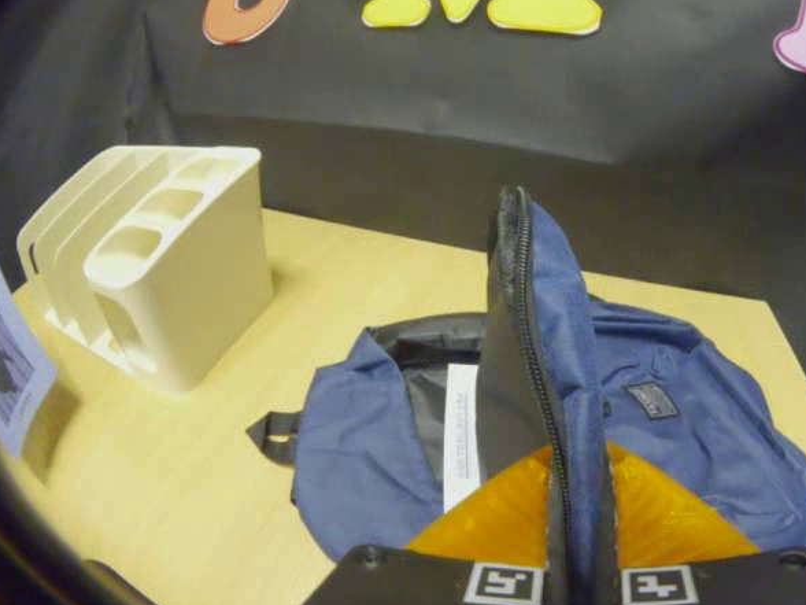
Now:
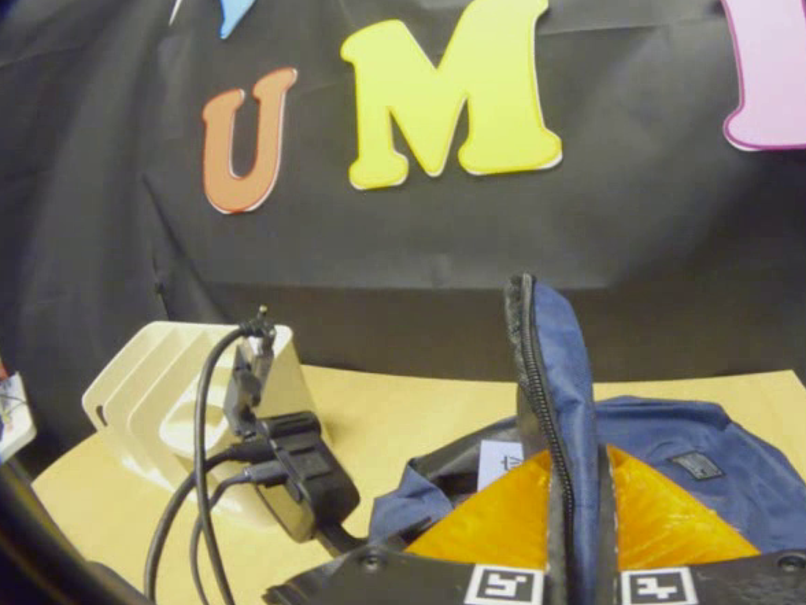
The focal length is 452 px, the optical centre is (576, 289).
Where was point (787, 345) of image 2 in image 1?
[770, 273]
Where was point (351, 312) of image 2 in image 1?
[326, 156]
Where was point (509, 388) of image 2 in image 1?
[481, 265]
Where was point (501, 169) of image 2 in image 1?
[530, 26]
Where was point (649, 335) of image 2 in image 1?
[635, 228]
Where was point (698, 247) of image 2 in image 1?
[712, 149]
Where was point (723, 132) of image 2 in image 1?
[772, 44]
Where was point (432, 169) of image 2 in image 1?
[455, 15]
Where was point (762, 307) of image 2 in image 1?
[757, 226]
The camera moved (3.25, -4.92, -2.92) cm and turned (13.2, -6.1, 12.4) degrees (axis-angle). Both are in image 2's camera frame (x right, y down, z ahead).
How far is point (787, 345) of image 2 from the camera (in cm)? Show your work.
In image 1: (770, 273)
Lens distortion: too large to triangulate
Depth ≈ 57.7 cm
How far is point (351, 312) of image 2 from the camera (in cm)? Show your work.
In image 1: (326, 156)
Lens distortion: too large to triangulate
Depth ≈ 68.8 cm
